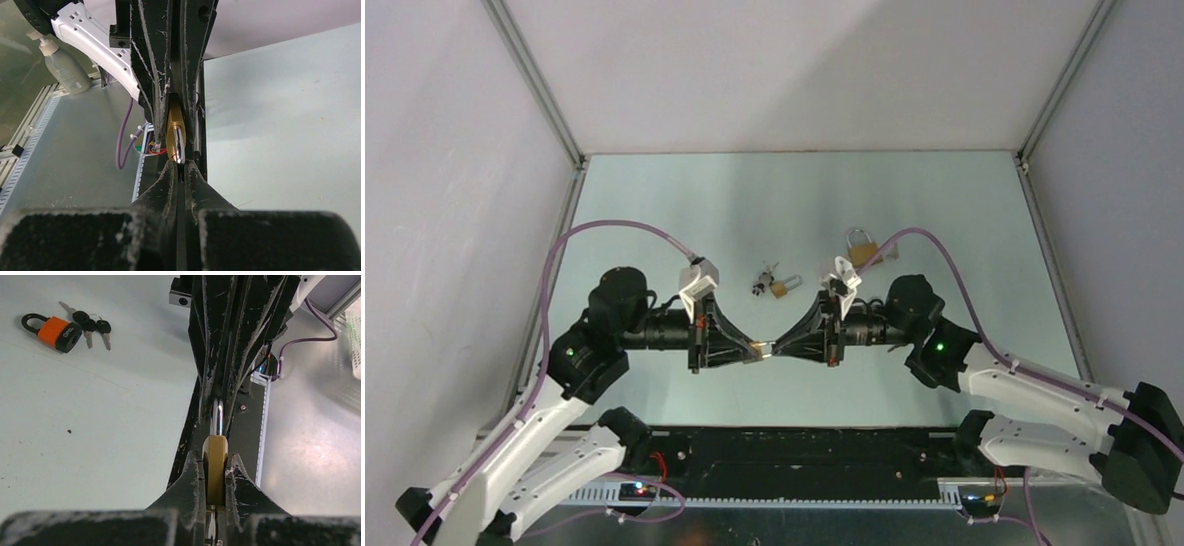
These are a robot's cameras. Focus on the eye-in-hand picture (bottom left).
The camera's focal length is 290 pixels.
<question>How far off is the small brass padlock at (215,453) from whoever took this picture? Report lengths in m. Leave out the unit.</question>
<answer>0.126</answer>
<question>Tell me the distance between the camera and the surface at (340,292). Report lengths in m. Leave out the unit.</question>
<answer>0.712</answer>
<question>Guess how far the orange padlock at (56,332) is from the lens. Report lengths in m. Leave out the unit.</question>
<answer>0.437</answer>
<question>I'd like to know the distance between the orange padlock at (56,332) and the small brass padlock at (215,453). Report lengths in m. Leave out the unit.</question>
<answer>0.383</answer>
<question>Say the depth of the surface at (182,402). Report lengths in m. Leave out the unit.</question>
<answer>0.479</answer>
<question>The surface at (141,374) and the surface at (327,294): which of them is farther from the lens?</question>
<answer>surface at (327,294)</answer>
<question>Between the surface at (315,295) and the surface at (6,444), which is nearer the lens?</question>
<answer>surface at (6,444)</answer>
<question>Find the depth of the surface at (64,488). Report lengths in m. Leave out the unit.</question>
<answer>0.367</answer>
